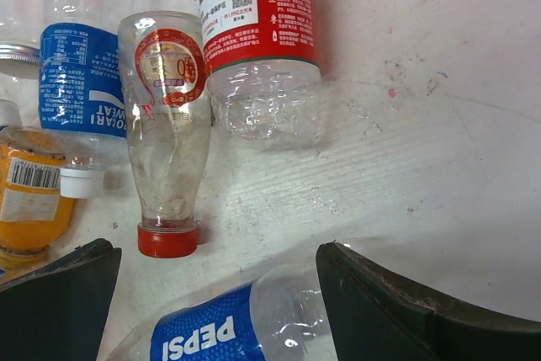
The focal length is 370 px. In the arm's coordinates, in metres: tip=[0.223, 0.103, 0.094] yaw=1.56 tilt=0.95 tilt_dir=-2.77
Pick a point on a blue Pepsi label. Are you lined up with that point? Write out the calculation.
Blue Pepsi label: pixel (214, 345)
Going straight down, the gripper lands at: (286, 227)
Error right in the image ≈ -0.020 m
Error up in the image ≈ -0.058 m
Image right, in the arm's axes = (cos(yaw), sin(yaw)) = (cos(1.56), sin(1.56)) = (0.011, 1.000)
Image up, in the arm's axes = (-sin(yaw), cos(yaw)) = (-1.000, 0.011)
Move = error right × image right + error up × image up = -0.020 × (0.011, 1.000) + (-0.058) × (-1.000, 0.011) = (0.058, -0.021) m
Target = tip + move = (0.223, 0.103) + (0.058, -0.021) = (0.281, 0.082) m
Distance to move = √(0.058² + (-0.021)²) = 0.062 m
Lined up (within 0.02 m)? 0.062 ≥ 0.02, so no
